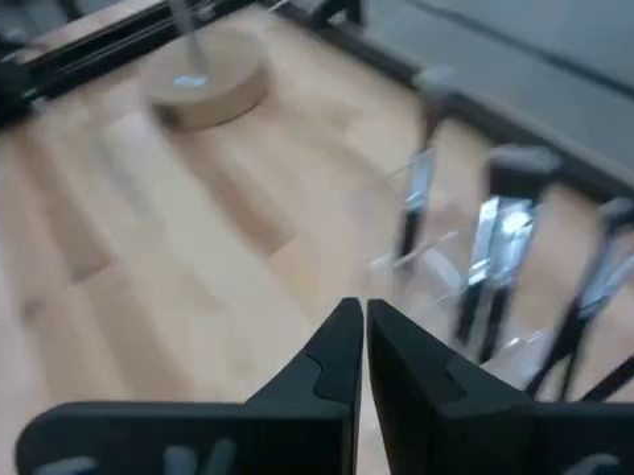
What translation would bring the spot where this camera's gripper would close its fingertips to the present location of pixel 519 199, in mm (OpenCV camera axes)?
(90, -38, 105)

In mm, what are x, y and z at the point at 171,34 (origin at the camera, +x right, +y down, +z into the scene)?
(-189, -263, 558)

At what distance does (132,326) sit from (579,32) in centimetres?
227.1

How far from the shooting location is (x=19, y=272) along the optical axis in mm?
364

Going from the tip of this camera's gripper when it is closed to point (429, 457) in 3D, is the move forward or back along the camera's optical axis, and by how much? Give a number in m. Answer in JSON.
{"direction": "back", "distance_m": 0.048}

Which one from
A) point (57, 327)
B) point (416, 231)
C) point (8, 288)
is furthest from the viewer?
point (8, 288)

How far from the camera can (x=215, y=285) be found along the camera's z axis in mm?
330

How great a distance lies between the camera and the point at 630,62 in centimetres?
172.7

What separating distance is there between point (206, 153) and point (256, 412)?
0.411 metres

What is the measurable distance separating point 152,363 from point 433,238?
224mm

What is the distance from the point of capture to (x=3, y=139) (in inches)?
18.98

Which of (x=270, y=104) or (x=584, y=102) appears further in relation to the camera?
(x=584, y=102)

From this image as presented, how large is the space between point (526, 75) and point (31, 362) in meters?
1.967

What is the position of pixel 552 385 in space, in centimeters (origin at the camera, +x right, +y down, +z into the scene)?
(14.0, 8.8, 25.1)

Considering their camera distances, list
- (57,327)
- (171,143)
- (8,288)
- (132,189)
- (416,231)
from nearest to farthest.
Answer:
(416,231) → (57,327) → (8,288) → (132,189) → (171,143)

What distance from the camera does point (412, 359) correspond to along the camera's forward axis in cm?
7.1

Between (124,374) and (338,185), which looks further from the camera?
(338,185)

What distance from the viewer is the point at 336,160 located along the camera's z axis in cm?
39.3

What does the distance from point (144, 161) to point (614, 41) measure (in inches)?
84.86

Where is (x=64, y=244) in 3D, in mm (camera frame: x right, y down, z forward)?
(-222, 6, 377)

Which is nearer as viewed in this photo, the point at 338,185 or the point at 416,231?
the point at 416,231

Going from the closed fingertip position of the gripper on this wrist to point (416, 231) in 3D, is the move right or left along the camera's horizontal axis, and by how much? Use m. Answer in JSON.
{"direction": "right", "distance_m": 0.051}

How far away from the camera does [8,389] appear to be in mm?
302

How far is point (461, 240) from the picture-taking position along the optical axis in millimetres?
324

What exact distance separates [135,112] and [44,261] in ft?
0.644

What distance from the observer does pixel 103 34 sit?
557 mm

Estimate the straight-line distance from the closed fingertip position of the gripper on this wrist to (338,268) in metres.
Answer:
0.216
